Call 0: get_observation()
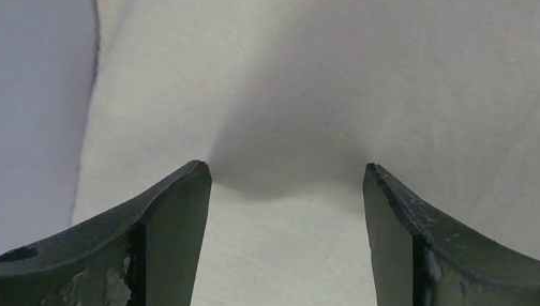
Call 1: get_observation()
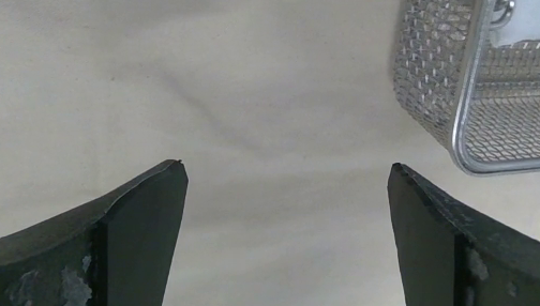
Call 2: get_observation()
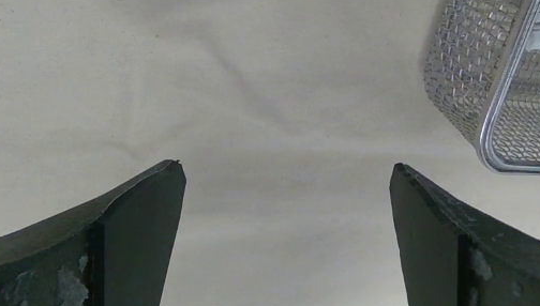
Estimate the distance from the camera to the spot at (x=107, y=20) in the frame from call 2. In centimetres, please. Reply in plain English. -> The scene depth at the spot at (x=107, y=20) in the frame from call 2 is 20.2 cm.
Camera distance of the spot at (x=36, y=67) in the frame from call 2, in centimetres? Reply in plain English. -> The distance from the camera to the spot at (x=36, y=67) in the frame from call 2 comes out to 20.7 cm.
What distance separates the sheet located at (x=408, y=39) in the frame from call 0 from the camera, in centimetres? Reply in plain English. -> Looking through the camera, the sheet located at (x=408, y=39) in the frame from call 0 is about 13.6 cm away.
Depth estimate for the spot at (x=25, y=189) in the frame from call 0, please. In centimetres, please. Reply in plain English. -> From the lens, the spot at (x=25, y=189) in the frame from call 0 is about 20.4 cm away.
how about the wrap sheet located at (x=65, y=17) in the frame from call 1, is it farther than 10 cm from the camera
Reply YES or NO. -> YES
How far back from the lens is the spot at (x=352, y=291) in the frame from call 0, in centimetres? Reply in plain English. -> The distance from the camera to the spot at (x=352, y=291) in the frame from call 0 is 16.6 cm.
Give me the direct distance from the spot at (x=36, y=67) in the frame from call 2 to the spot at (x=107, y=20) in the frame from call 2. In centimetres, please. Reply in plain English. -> The 3D distance between the spot at (x=36, y=67) in the frame from call 2 and the spot at (x=107, y=20) in the frame from call 2 comes to 3.8 cm.
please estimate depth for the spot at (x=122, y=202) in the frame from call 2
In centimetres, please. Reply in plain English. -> The estimated depth of the spot at (x=122, y=202) in the frame from call 2 from the camera is 10.6 cm.
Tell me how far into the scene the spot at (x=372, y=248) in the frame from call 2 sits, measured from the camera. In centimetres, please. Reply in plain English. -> The spot at (x=372, y=248) in the frame from call 2 is at a depth of 32.1 cm.
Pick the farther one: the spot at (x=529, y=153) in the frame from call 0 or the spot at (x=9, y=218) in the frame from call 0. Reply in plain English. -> From the camera's viewpoint, the farther of the spot at (x=529, y=153) in the frame from call 0 and the spot at (x=9, y=218) in the frame from call 0 is the spot at (x=9, y=218) in the frame from call 0.
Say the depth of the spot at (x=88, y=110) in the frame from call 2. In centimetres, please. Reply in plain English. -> Seen from the camera, the spot at (x=88, y=110) in the frame from call 2 lies at a depth of 22.4 cm.
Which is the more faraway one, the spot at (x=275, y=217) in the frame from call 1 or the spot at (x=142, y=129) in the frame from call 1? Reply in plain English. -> Between the spot at (x=142, y=129) in the frame from call 1 and the spot at (x=275, y=217) in the frame from call 1, the one that lies farther from the camera is the spot at (x=275, y=217) in the frame from call 1.
